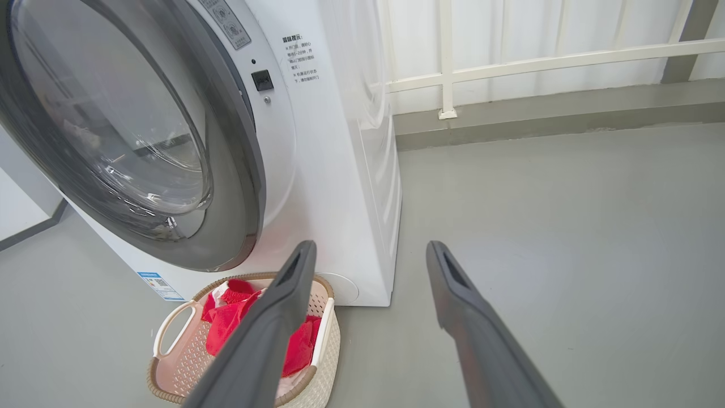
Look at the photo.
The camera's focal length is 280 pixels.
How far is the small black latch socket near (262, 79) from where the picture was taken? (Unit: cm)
I'd say 35.0 cm.

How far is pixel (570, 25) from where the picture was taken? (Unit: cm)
I'd say 101.4 cm.

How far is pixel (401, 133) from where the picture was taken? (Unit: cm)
I'd say 119.9 cm.

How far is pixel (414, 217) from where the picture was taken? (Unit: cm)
I'd say 87.5 cm.

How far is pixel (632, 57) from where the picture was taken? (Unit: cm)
I'd say 100.8 cm.

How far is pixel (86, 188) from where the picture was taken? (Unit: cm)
I'd say 47.8 cm.

